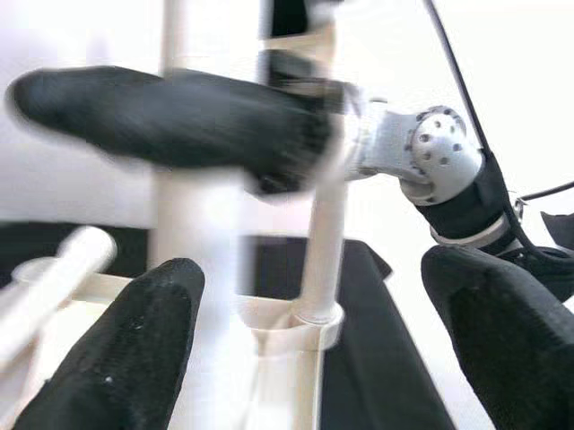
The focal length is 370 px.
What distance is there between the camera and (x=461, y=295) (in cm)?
8.2

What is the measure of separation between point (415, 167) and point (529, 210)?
108 millimetres

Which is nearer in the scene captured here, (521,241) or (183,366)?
(183,366)

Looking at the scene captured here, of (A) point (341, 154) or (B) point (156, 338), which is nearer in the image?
(B) point (156, 338)

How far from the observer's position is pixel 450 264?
0.293ft

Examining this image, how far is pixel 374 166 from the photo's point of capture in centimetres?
23.5

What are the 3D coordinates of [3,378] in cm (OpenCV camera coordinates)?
(-22.7, 12.8, 28.6)

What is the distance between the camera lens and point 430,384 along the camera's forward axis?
1.197 ft

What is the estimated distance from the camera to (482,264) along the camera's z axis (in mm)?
80

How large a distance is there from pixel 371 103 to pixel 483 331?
0.17 meters

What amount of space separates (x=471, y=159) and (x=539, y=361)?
204 mm

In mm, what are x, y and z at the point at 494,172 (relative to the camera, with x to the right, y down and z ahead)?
(141, -30, 253)

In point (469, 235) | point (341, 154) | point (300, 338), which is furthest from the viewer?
point (300, 338)

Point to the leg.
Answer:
(185,216)

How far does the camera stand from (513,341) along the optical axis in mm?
66

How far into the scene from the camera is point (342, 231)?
0.38 m

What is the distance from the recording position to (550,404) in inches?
2.35

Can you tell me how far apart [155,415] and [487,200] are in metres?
0.25
